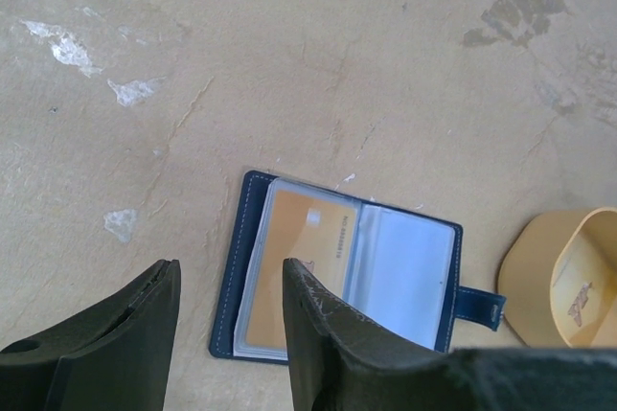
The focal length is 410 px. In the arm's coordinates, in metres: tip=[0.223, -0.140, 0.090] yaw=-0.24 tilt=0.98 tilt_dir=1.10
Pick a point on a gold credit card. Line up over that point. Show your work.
Gold credit card: at (311, 223)
Where the gripper would land: (189, 260)
Offset right in the image ≈ 0.067 m
Offset up in the image ≈ 0.021 m
Image right, in the arm's axes = (cos(yaw), sin(yaw)) = (cos(-0.24), sin(-0.24)) = (0.971, -0.238)
Image up, in the arm's axes = (-sin(yaw), cos(yaw)) = (0.238, 0.971)
Move = offset right × image right + offset up × image up = 0.067 × (0.971, -0.238) + 0.021 × (0.238, 0.971) = (0.070, 0.004) m
New position = tip + move = (0.223, -0.140) + (0.070, 0.004) = (0.293, -0.136) m
Distance to move = √(0.070² + 0.004²) = 0.070 m
Lined up to begin with (within 0.02 m)? 0.070 ≥ 0.02, so no
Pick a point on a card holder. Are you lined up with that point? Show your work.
Card holder: at (472, 305)
Where the gripper would land: (189, 260)
Offset right in the image ≈ 0.184 m
Offset up in the image ≈ -0.031 m
Image right, in the arm's axes = (cos(yaw), sin(yaw)) = (cos(-0.24), sin(-0.24)) = (0.971, -0.238)
Image up, in the arm's axes = (-sin(yaw), cos(yaw)) = (0.238, 0.971)
Move = offset right × image right + offset up × image up = 0.184 × (0.971, -0.238) + (-0.031) × (0.238, 0.971) = (0.171, -0.074) m
New position = tip + move = (0.223, -0.140) + (0.171, -0.074) = (0.394, -0.214) m
Distance to move = √(0.171² + (-0.074)²) = 0.186 m
Lined up (within 0.02 m)? 0.186 ≥ 0.02, so no
